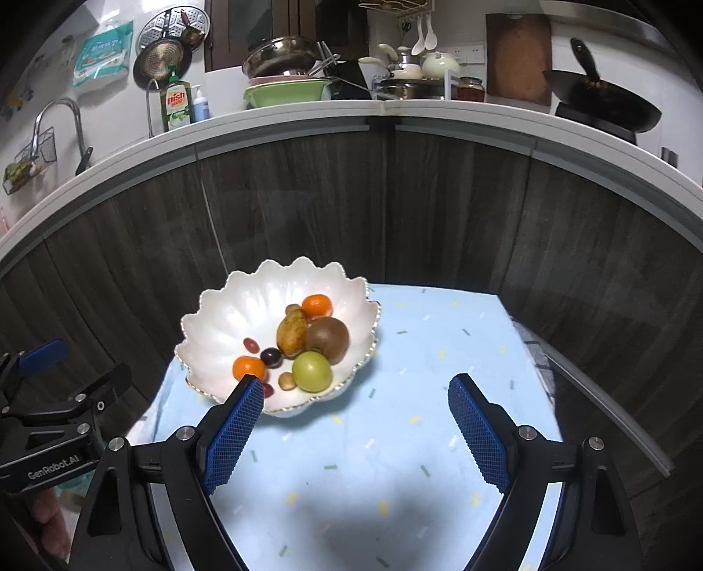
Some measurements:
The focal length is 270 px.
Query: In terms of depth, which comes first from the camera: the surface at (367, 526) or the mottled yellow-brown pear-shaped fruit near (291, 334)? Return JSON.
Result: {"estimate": "surface at (367, 526)"}
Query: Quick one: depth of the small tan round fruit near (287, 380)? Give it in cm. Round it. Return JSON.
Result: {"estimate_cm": 32}
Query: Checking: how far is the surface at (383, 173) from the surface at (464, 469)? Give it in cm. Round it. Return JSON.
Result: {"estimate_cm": 66}
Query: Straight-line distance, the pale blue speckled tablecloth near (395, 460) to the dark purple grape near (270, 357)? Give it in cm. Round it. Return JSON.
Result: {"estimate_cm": 20}
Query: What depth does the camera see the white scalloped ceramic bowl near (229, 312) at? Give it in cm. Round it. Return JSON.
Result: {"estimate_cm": 41}
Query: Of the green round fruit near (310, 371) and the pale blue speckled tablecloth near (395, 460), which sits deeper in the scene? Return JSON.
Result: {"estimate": "green round fruit"}
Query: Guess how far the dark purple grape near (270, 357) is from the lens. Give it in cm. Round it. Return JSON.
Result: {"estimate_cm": 34}
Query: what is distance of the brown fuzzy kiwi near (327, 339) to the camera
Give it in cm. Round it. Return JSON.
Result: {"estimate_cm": 34}
